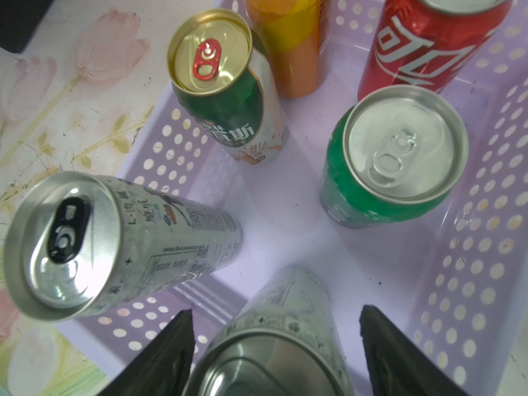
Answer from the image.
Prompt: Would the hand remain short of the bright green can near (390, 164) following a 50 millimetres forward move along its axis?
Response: No.

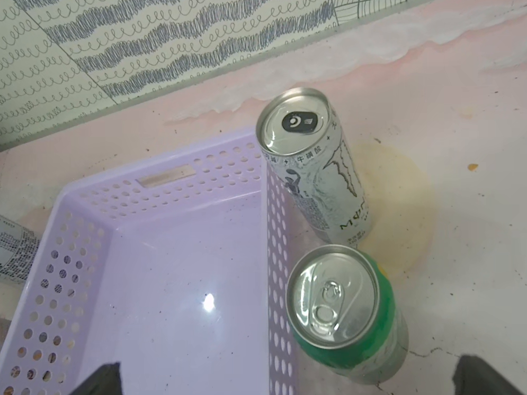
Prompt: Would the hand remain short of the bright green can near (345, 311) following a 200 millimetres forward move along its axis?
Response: No.

